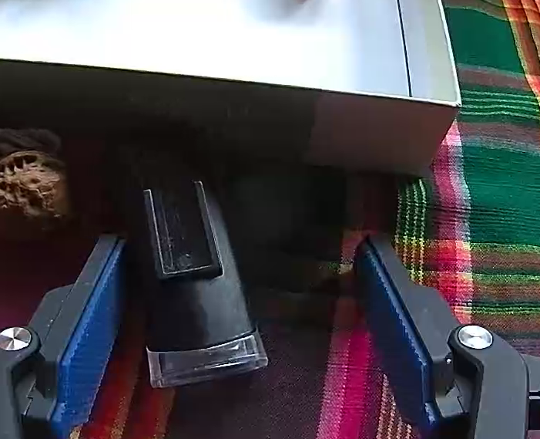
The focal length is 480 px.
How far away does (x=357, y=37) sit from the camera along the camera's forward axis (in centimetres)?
16.8

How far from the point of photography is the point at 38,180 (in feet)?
0.36

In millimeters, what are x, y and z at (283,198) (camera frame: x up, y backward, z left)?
(6, -138, -4)

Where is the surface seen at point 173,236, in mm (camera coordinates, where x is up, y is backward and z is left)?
(-4, -110, 22)

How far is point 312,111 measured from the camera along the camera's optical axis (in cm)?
11.8

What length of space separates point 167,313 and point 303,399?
4.1cm

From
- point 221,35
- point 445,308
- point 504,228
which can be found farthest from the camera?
point 221,35

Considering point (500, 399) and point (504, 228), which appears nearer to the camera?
point (500, 399)

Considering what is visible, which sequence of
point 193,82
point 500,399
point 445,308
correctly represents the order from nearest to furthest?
point 500,399
point 445,308
point 193,82

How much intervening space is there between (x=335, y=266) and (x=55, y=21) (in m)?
0.14

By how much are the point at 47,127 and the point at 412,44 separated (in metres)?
0.13

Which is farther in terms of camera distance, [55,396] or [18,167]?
[18,167]

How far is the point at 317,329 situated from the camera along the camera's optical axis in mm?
122

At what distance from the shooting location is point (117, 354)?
0.381 ft

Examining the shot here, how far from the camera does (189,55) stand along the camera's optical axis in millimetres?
160

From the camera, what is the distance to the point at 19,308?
118mm

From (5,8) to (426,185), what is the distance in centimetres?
18.4

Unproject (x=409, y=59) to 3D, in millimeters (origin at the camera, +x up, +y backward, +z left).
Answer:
(57, -163, -53)

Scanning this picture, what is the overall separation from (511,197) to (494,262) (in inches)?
0.97

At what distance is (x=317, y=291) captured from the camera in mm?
127

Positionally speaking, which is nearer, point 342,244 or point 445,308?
point 445,308

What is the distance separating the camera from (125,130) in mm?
136

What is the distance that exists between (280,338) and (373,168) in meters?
0.06
